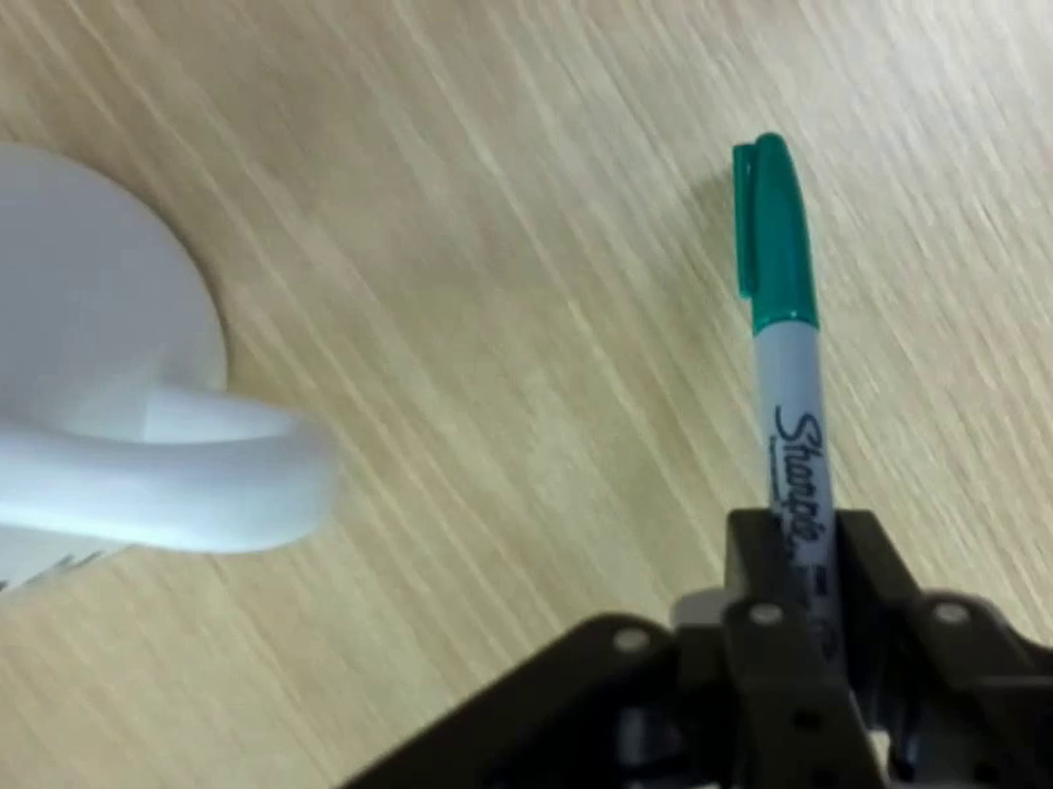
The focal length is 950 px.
<question>Judging by the image, how wide do you think the green cap is? In cm, please.</question>
<answer>1.4</answer>
<question>Pick the farther one: the white mug or the green cap.</question>
<answer>green cap</answer>
